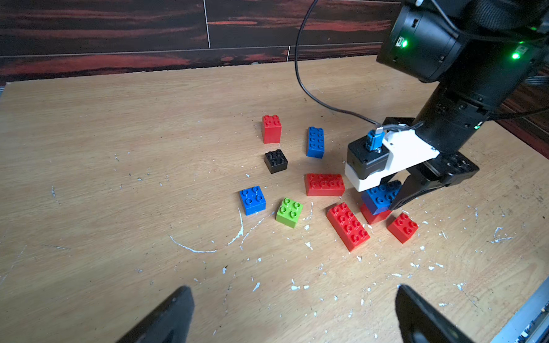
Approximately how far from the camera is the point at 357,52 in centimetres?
71.4

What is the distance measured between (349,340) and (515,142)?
678mm

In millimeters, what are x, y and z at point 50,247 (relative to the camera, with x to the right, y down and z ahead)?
(-271, 87, 270)

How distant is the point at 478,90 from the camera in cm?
18.0

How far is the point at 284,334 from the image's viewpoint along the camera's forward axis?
9.18 inches

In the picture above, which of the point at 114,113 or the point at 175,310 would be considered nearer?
the point at 175,310

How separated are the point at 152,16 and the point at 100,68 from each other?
160mm

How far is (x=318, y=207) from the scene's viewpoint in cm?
33.7

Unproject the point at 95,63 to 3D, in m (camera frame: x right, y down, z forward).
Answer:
(-0.384, -0.218, 0.481)

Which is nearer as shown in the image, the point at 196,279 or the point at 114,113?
the point at 196,279

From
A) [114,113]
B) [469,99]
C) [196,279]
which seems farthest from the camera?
[114,113]

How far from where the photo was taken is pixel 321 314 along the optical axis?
248 mm

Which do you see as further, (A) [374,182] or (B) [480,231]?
(B) [480,231]

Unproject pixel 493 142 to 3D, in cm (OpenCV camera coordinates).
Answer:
(57.6, -7.2, 50.7)

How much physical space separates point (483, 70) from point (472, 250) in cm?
28.9

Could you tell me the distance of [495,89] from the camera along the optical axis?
17.4 cm

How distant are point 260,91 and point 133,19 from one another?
0.285m

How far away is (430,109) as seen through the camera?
21.7 centimetres

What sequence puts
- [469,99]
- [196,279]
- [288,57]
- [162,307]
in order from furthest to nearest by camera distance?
[288,57] > [196,279] > [469,99] > [162,307]

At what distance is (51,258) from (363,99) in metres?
0.645

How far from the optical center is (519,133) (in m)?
0.533

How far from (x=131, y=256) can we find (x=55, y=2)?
1.494 ft

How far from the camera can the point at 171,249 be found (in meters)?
0.279
